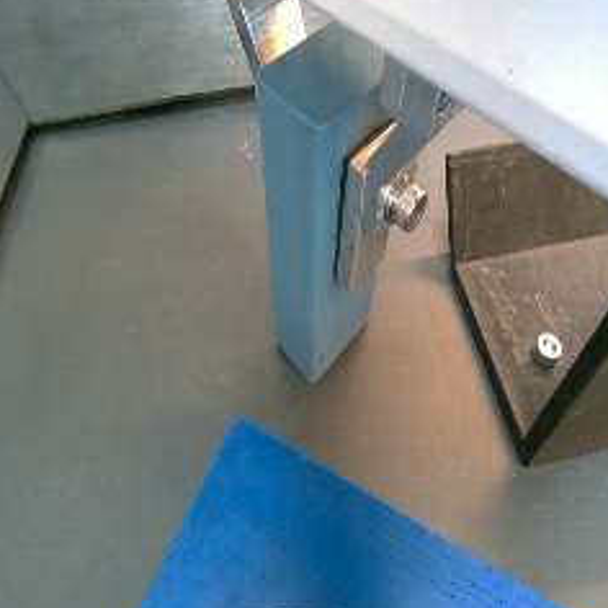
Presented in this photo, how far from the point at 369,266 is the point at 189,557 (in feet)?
0.309

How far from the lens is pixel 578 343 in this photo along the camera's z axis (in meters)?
0.175

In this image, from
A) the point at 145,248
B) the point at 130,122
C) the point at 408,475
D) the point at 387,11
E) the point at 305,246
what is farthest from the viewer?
the point at 130,122

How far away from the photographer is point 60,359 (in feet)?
0.630

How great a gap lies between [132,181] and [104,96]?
0.067 metres

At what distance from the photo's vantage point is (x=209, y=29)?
0.280m

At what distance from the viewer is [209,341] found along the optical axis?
19.3 centimetres

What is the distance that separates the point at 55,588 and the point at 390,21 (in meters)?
0.172

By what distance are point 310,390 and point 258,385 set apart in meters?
0.023

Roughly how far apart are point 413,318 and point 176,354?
0.373 ft

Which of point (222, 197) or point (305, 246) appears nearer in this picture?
point (305, 246)

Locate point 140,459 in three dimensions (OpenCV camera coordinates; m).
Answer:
(-0.068, 0.049, 0.166)

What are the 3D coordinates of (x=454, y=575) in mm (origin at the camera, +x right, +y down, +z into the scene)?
(36, 49, 95)

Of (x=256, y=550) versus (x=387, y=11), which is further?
(x=256, y=550)

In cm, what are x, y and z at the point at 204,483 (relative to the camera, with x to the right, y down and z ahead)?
(-2.7, 3.7, 10.8)

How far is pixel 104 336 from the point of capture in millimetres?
197

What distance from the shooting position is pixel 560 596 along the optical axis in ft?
0.445

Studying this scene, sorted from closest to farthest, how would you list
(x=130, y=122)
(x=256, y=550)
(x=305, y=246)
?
(x=256, y=550)
(x=305, y=246)
(x=130, y=122)

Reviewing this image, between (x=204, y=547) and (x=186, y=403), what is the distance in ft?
0.271

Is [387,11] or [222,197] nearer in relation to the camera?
[387,11]

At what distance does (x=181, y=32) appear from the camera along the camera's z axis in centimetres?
28.0

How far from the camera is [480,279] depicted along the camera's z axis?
194mm

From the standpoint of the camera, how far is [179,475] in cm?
16.2
